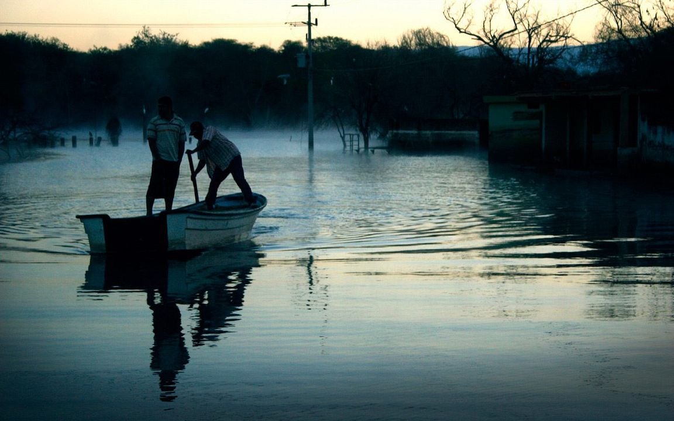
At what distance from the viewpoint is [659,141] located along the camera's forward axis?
92.8 feet

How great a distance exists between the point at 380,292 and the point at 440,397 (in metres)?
3.82

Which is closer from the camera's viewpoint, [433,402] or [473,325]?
[433,402]

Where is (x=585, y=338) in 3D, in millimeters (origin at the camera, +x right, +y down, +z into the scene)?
(1844, 947, 7180)

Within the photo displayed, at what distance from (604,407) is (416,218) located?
12.2m

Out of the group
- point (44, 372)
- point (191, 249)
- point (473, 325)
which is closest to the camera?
point (44, 372)

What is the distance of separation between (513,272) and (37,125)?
156 feet

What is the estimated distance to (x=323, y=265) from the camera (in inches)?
457

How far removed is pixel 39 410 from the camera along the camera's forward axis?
543 cm

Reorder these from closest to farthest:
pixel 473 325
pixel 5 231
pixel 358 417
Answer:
pixel 358 417, pixel 473 325, pixel 5 231

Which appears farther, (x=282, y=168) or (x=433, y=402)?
(x=282, y=168)

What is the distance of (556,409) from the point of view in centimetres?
534

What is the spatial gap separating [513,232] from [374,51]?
59232 mm

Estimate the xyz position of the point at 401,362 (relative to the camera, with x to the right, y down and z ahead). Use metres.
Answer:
(0.43, 1.01, 6.46)

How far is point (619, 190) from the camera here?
79.8ft

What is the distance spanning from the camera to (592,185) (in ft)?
87.1

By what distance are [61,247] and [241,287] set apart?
4989 millimetres

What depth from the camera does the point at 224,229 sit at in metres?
13.6

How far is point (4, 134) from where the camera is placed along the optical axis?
48.9 meters

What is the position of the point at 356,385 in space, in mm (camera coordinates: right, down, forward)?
(119, 1063, 5879)

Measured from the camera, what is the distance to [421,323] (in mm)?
7797

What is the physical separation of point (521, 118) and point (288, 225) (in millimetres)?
24253

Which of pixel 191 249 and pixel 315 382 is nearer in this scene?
pixel 315 382
